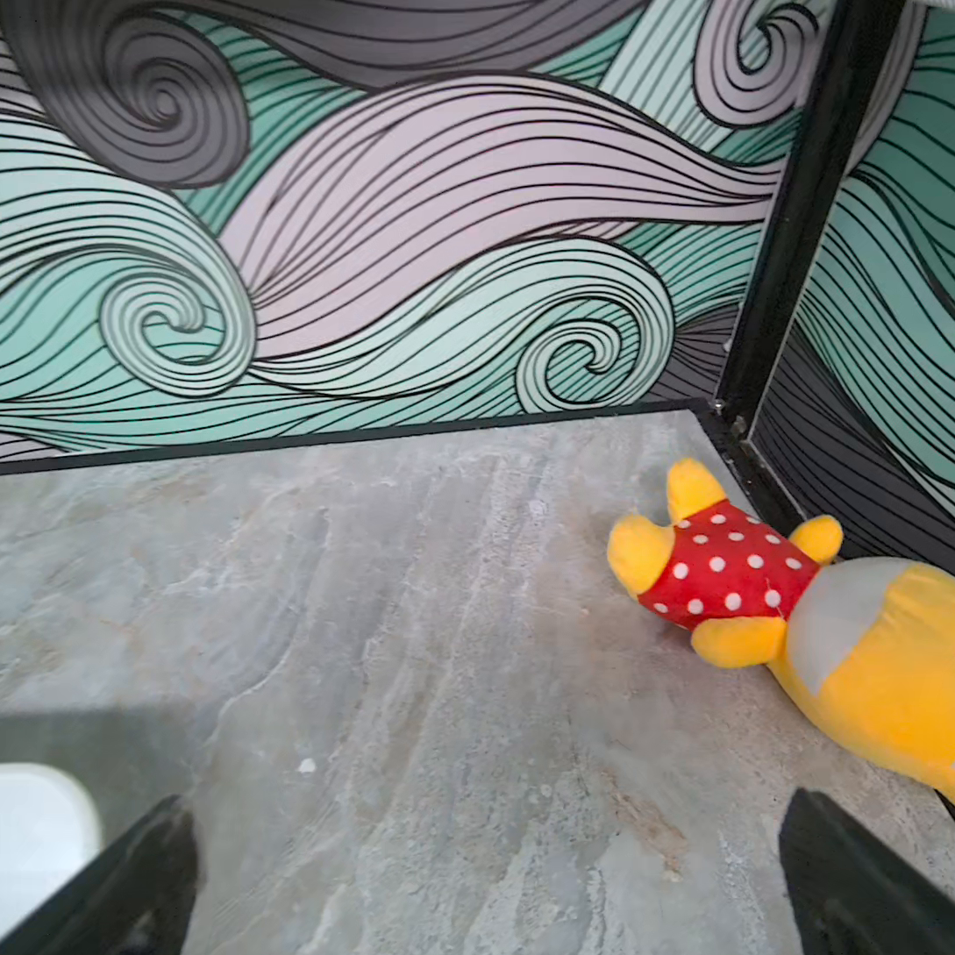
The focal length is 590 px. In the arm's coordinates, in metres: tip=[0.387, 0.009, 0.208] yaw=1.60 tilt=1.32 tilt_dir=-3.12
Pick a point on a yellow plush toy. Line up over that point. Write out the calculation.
Yellow plush toy: at (852, 644)
Spot straight below the gripper: below the picture
Gap right in the picture ~ 0.179 m
Gap up in the picture ~ 0.129 m
Picture right, in the arm's axes = (cos(yaw), sin(yaw)) = (cos(1.60), sin(1.60)) = (-0.029, 1.000)
Picture up, in the arm's axes = (-sin(yaw), cos(yaw)) = (-1.000, -0.029)
Move = gap right * picture right + gap up * picture up = 0.179 * (-0.029, 1.000) + 0.129 * (-1.000, -0.029) = (-0.134, 0.175) m
New position = tip + move = (0.387, 0.009) + (-0.134, 0.175) = (0.253, 0.184) m
Distance to move = sqrt((-0.134)**2 + 0.175**2) = 0.220 m
Lined up already (within 0.02 m)? 0.220 >= 0.02, so no
